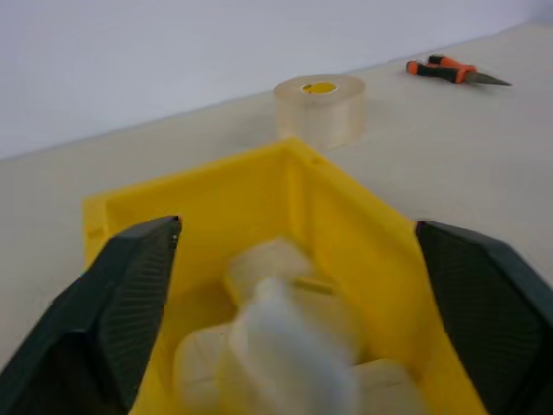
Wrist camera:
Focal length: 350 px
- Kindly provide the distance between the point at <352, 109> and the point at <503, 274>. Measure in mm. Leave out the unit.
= 348
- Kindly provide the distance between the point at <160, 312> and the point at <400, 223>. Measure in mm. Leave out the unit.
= 97
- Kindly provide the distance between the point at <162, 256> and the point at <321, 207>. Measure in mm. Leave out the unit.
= 123
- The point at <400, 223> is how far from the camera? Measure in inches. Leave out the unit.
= 5.4
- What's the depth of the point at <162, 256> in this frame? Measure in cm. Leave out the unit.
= 8.6
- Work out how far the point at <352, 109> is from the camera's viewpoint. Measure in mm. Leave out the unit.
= 388
